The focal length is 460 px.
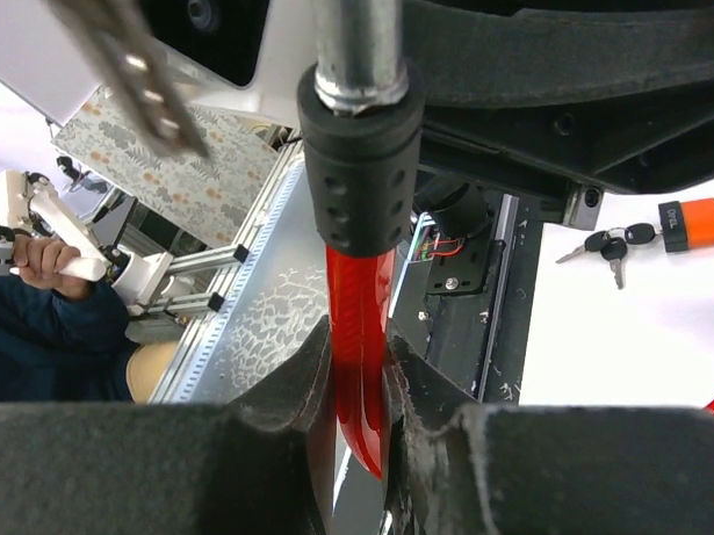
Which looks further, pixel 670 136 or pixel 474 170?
pixel 474 170

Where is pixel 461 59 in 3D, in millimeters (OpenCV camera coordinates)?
(22, -43, 94)

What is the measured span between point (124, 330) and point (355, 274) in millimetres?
1046

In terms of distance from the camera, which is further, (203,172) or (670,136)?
(203,172)

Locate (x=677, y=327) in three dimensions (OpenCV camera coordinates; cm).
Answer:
(25.5, 4.8, 35.4)

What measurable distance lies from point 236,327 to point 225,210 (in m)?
1.583

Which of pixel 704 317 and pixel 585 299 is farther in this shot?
pixel 585 299

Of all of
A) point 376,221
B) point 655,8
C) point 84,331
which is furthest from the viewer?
point 84,331

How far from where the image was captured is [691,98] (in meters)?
0.097

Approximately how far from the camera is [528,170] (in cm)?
14.2

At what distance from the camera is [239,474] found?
4.0 cm

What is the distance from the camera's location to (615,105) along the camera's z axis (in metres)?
0.111

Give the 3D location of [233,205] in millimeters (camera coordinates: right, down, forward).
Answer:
(-602, -301, 2237)

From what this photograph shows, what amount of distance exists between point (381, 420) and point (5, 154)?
3.143 metres

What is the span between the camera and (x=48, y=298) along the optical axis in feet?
2.943

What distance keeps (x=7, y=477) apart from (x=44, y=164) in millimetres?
3170

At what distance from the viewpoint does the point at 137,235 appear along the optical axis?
1.994 metres

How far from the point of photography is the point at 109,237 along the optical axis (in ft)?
5.252

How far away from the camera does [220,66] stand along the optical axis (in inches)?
4.12

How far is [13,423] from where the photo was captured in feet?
0.112

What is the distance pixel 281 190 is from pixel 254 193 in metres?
1.466

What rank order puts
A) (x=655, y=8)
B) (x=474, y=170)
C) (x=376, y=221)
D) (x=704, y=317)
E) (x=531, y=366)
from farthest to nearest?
1. (x=531, y=366)
2. (x=704, y=317)
3. (x=474, y=170)
4. (x=655, y=8)
5. (x=376, y=221)

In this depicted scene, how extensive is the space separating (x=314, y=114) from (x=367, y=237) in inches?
0.90
